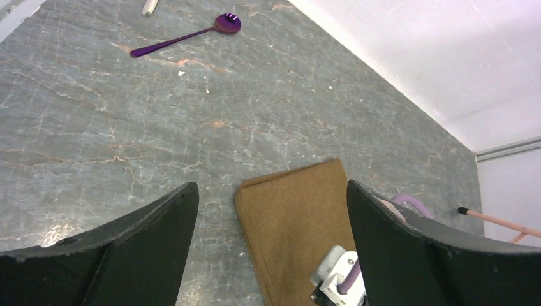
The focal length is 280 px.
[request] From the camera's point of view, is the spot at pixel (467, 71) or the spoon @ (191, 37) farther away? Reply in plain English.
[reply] Comparing the spot at pixel (467, 71) and the spoon @ (191, 37), the more distant object is the spot at pixel (467, 71).
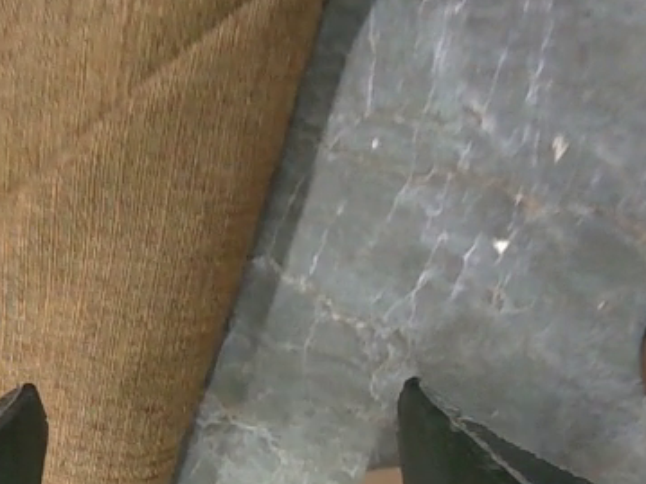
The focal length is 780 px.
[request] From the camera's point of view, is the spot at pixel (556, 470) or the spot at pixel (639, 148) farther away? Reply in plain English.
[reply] Comparing the spot at pixel (556, 470) and the spot at pixel (639, 148), the more distant object is the spot at pixel (639, 148).
